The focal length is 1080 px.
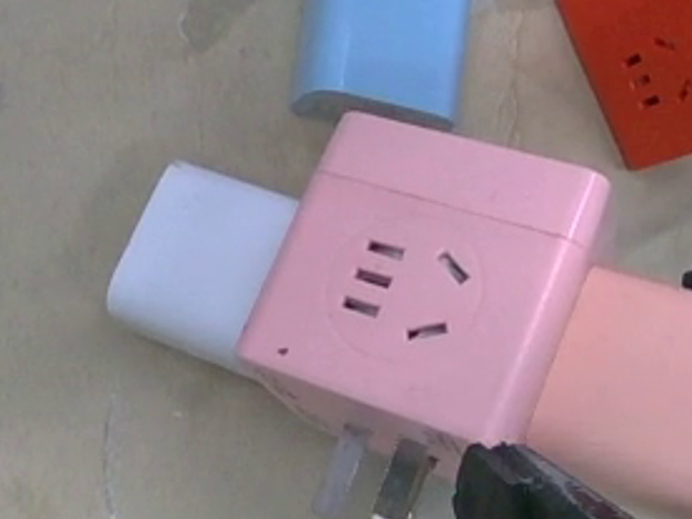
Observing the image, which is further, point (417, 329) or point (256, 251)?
point (256, 251)

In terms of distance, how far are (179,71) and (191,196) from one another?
4.9cm

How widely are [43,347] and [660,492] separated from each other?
0.148 m

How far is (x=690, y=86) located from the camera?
0.967 ft

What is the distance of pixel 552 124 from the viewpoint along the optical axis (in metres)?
0.324

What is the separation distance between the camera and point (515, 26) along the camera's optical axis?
32.4 centimetres

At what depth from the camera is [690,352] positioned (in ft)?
0.652

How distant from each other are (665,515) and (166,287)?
115 mm

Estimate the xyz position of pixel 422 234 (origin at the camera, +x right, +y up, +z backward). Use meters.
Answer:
(0.014, 0.005, -0.213)

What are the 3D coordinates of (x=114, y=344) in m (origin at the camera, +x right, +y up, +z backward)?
(-0.059, -0.022, -0.268)

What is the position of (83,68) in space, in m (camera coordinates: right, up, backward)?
(-0.068, 0.049, -0.274)

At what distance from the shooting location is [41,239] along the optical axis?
264mm

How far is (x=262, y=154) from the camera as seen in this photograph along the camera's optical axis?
28.9 cm

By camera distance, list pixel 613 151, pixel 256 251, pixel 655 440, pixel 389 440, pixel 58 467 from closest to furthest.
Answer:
pixel 655 440 < pixel 389 440 < pixel 256 251 < pixel 58 467 < pixel 613 151

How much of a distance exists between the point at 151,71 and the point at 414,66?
0.068 m

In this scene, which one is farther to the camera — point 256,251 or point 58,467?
point 58,467

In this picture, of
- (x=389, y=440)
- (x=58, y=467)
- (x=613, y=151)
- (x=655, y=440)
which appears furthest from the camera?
(x=613, y=151)

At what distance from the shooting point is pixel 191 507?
0.889 feet

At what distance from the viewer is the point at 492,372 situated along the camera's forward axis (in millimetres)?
199

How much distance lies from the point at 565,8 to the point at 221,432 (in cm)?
15.9

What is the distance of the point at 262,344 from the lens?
212 mm

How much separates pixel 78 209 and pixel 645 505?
0.152 m
